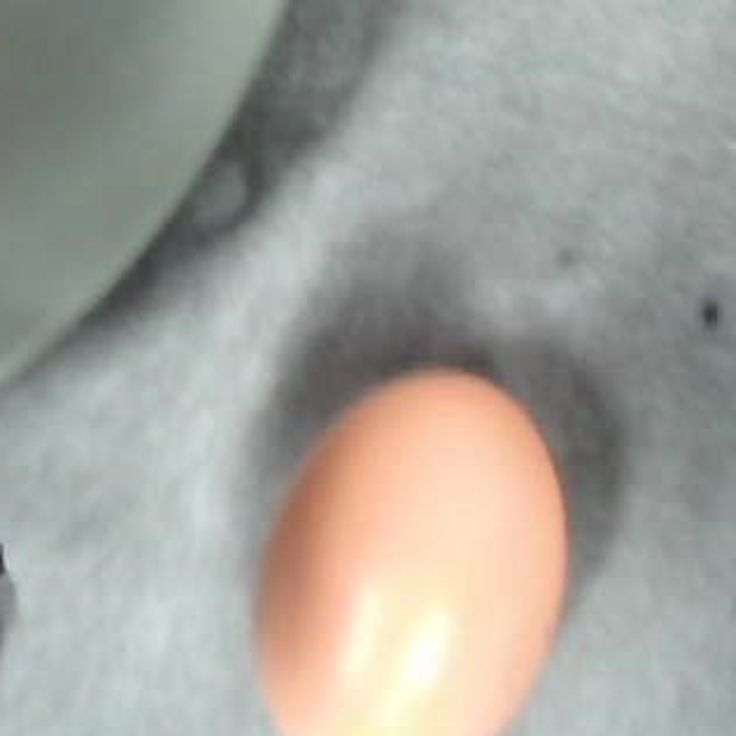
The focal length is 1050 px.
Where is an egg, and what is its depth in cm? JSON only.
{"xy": [413, 569], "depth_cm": 14.0}
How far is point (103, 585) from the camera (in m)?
0.183
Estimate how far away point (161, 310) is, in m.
0.183
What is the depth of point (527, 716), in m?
0.171
